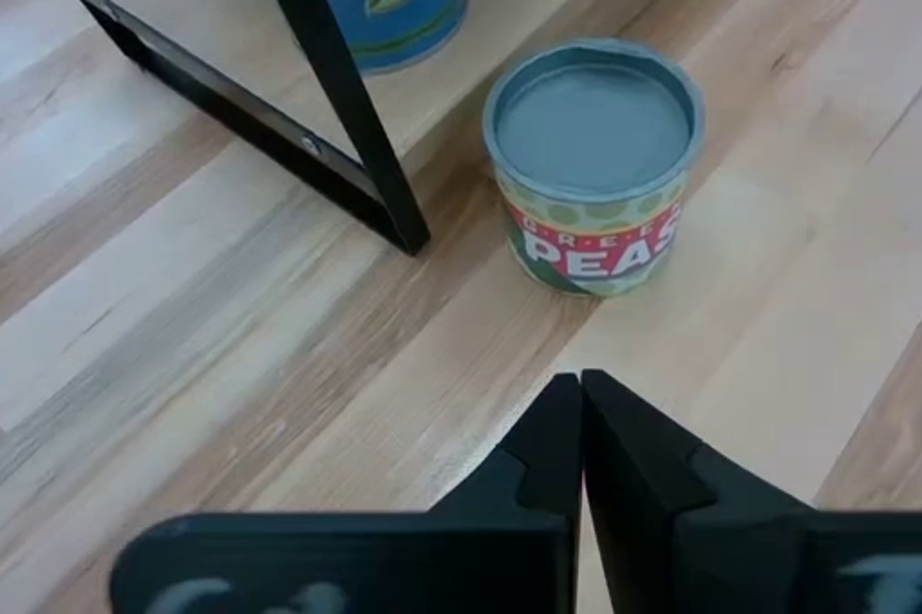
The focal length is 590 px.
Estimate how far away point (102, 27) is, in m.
0.276
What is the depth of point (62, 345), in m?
0.218
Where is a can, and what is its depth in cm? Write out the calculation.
Pixel: (595, 114)
Edges: (593, 40), (593, 295)
Apparent span = 295 - 40 = 255 px
Real span ≈ 8.1 cm
Distance from the camera = focal length · real span / apparent span = 590 · 8.1 / 255 = 18.7 cm
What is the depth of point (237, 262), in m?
0.228
